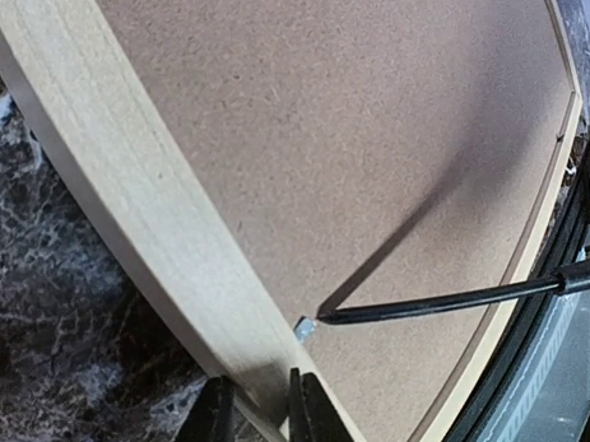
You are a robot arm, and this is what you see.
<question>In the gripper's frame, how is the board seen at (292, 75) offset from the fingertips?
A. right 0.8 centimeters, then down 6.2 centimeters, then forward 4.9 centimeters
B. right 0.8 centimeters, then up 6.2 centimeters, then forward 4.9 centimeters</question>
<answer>B.</answer>
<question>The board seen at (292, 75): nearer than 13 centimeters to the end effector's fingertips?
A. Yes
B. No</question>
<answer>A.</answer>
